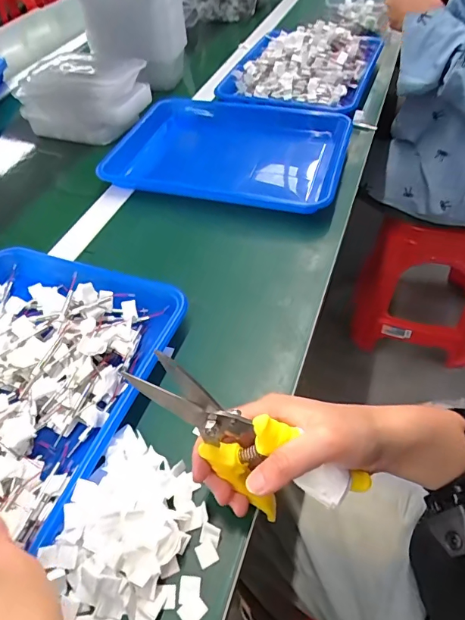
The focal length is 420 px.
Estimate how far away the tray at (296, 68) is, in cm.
78.6
